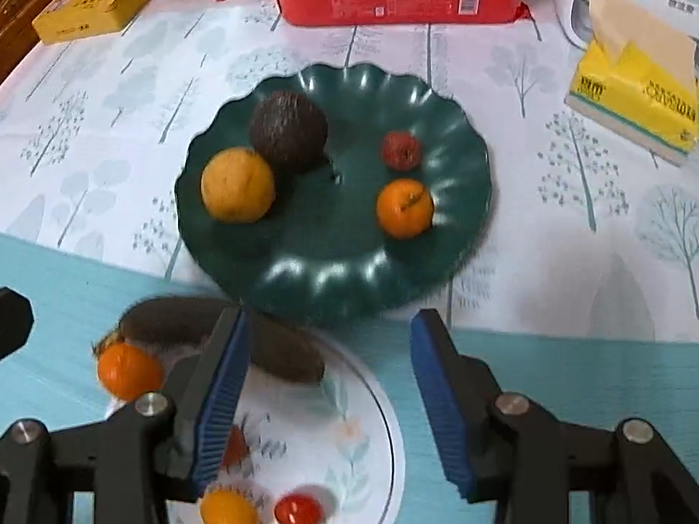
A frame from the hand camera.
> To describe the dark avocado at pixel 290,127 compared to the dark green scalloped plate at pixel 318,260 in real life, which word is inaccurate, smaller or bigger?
bigger
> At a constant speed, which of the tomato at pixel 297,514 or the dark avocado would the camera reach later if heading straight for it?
the dark avocado
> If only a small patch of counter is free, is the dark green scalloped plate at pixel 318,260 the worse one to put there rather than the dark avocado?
yes
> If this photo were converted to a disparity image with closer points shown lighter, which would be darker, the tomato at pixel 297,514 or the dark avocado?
the dark avocado
